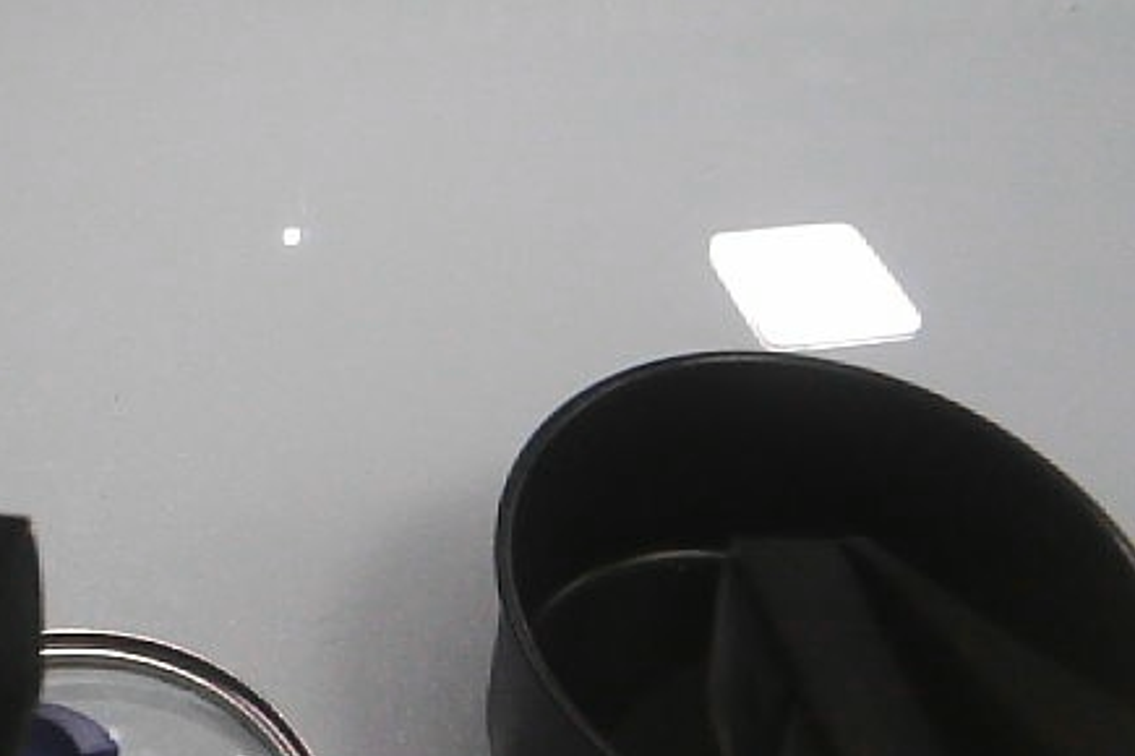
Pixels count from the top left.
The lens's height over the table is 0.34 meters.
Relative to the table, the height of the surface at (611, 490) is 0.04 meters.
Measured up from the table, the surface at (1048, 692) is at 0.28 meters.
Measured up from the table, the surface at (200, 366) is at 0.00 meters.
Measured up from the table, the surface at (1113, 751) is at 0.28 meters.
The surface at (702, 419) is 0.07 meters above the table.
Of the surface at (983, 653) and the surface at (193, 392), the surface at (983, 653) is higher.
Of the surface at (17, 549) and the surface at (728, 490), the surface at (728, 490) is lower.
